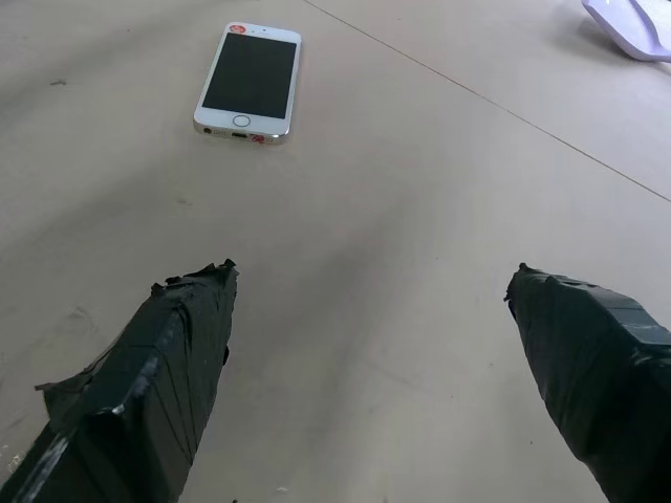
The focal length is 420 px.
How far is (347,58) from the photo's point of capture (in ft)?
0.970

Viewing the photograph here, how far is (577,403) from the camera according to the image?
0.241 feet

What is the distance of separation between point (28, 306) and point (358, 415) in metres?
0.134

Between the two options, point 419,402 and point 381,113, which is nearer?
point 419,402

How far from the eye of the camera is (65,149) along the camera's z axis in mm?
209

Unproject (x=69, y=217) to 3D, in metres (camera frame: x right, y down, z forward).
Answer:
(-0.118, -0.015, 0.186)

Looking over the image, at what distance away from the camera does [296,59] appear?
11.08 inches

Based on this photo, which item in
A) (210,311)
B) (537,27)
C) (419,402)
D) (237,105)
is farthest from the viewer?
(537,27)

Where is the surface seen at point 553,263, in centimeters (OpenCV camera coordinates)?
(11.3, 0.7, 20.9)

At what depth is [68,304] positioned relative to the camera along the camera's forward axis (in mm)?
163

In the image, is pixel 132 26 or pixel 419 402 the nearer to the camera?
pixel 419 402

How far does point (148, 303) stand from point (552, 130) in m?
0.294

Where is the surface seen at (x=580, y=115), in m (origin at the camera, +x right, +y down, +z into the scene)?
(0.183, -0.098, 0.300)

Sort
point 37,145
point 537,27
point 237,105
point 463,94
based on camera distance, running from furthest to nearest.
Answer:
1. point 537,27
2. point 463,94
3. point 237,105
4. point 37,145

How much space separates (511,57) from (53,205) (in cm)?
34.0

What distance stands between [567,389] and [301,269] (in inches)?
5.05

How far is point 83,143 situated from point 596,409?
0.239m

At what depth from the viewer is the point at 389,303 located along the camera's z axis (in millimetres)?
187

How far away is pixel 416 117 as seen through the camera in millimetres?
266

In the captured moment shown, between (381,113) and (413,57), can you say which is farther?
(413,57)

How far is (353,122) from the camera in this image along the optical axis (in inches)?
10.10

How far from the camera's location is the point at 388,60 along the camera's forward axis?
11.88 inches

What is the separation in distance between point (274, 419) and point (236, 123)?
6.40 inches
